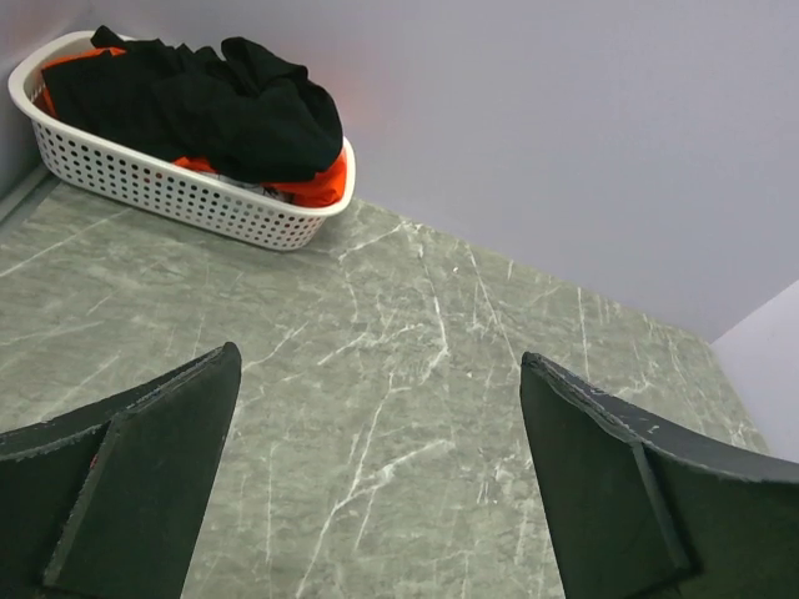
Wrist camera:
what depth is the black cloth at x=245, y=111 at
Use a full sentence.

Measured from the camera, the black cloth at x=245, y=111 is 47.6 cm away.

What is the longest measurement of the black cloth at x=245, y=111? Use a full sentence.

Taking its longest dimension, the black cloth at x=245, y=111 measures about 28.2 cm.

